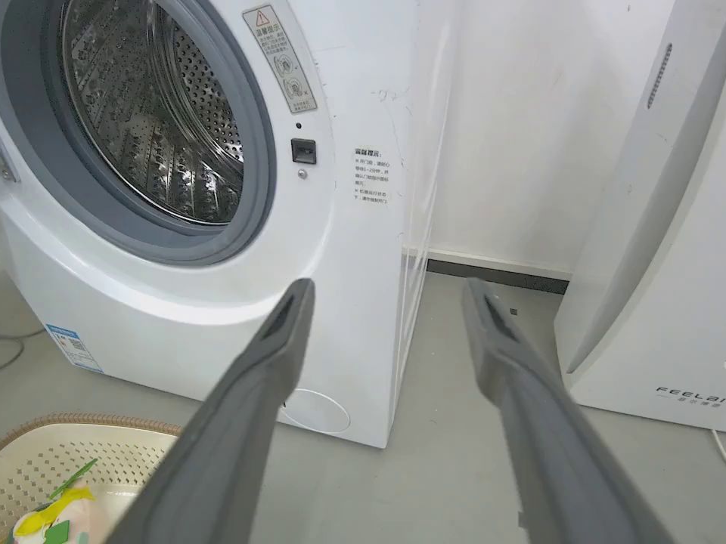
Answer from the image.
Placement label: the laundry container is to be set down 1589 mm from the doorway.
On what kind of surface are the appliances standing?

A smooth grey floor

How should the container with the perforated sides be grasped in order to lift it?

Firmly by its rim

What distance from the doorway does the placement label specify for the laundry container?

The label specifies a distance of 1589 mm from the doorway.

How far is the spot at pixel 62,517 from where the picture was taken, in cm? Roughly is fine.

41 centimeters

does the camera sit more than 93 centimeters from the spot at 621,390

No

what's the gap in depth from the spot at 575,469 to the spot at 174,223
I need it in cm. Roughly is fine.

49 centimeters

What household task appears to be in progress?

Doing the laundry

